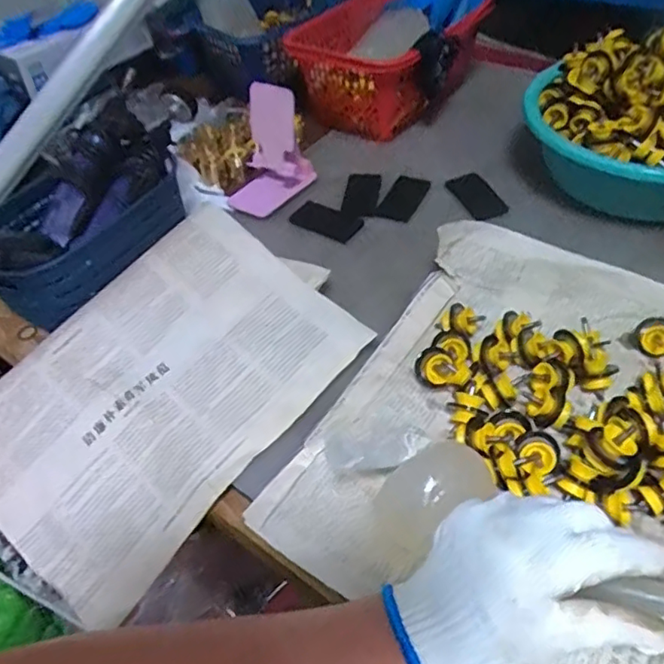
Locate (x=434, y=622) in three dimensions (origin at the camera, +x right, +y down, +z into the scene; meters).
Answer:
(0.056, 0.160, 0.320)

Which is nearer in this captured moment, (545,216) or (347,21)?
(545,216)

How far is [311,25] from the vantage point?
2.707ft

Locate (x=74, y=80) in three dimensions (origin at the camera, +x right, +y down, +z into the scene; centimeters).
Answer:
(-27.3, -26.8, 61.6)

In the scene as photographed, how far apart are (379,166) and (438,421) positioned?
0.376 m

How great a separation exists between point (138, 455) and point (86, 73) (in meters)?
0.431

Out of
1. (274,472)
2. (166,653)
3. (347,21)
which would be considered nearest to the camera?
(166,653)

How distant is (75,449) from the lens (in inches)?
19.26

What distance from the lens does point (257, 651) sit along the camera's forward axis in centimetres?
31.4

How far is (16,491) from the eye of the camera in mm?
475

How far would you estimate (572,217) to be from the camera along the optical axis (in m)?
0.645

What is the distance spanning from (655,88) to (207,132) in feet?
1.707

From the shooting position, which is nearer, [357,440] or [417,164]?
[357,440]

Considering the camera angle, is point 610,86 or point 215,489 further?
point 610,86

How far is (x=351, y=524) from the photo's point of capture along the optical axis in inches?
16.76

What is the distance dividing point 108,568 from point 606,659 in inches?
13.98

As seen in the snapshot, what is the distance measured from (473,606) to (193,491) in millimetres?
239

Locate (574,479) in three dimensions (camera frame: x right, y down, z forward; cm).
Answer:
(17.2, 10.5, 41.0)

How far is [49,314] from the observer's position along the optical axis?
0.562 meters

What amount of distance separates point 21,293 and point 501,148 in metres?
0.600

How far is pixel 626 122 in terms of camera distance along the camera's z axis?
56.2cm

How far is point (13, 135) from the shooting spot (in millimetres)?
619

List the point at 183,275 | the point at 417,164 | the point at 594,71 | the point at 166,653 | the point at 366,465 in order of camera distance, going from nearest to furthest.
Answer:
the point at 166,653 < the point at 366,465 < the point at 183,275 < the point at 594,71 < the point at 417,164
